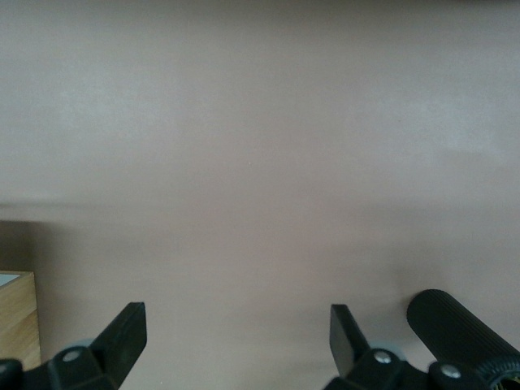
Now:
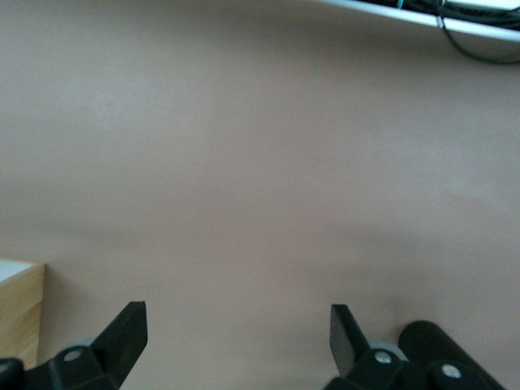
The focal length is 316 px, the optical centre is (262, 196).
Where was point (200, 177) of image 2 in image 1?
[176, 165]
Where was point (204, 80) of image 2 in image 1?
[165, 62]
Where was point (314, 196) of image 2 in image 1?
[298, 170]
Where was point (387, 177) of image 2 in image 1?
[374, 141]
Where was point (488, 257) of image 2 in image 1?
[496, 215]
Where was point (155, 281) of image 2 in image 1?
[146, 277]
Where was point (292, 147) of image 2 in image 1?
[268, 121]
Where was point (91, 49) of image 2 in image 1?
[44, 45]
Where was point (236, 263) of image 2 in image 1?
[225, 250]
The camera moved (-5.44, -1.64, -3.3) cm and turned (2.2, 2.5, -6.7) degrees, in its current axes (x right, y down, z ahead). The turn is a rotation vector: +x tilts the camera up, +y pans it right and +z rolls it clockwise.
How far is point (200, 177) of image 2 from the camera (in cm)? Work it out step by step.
In image 1: (176, 165)
Lens distortion: small
With the camera's turn undone = (176, 165) rotated by (-2.2, -2.5, 6.7) degrees = (165, 166)
Shift in x = 165 - 200 = -35 px
Pixels from centre = 165 - 262 = -97 px
Depth = (focal length * move right - pixels from centre * move ahead) / shift = (316 * (-5.44) - (-97) * (-3.3)) / (-35) = (-1719.04 - 320.1) / (-35) = -2039.14 / (-35) = 58.3 cm
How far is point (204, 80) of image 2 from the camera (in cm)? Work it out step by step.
In image 1: (165, 62)
Lens distortion: small
With the camera's turn undone = (165, 62) rotated by (-2.2, -2.5, 6.7) degrees = (167, 63)
Shift in x = 167 - 204 = -37 px
Pixels from centre = 167 - 262 = -95 px
Depth = (focal length * move right - pixels from centre * move ahead) / shift = (316 * (-5.44) - (-95) * (-3.3)) / (-37) = (-1719.04 - 313.5) / (-37) = -2032.54 / (-37) = 54.9 cm
